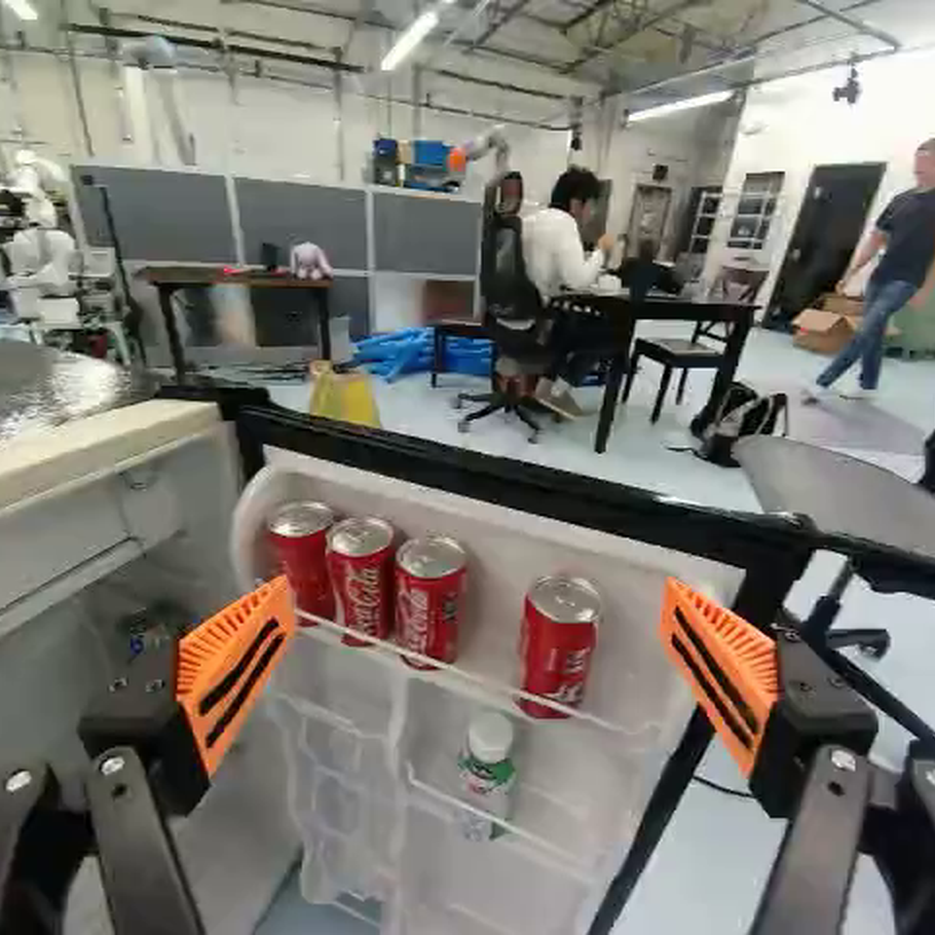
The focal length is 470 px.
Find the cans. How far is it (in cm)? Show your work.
Position in the image: (429, 602)
Edges: (431, 536), (431, 657)
Span in the image = 657 - 536 = 121 px
Physical span ≈ 9.6 cm
Depth = focal length * physical span / span in the image = 470 * 9.6 / 121 = 37.3 cm
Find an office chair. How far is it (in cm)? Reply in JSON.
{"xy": [877, 511], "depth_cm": 89.1}
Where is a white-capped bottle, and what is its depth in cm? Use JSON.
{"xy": [487, 774], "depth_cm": 41.0}
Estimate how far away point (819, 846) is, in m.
0.086
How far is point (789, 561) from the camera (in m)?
0.298
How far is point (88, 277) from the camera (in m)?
2.464
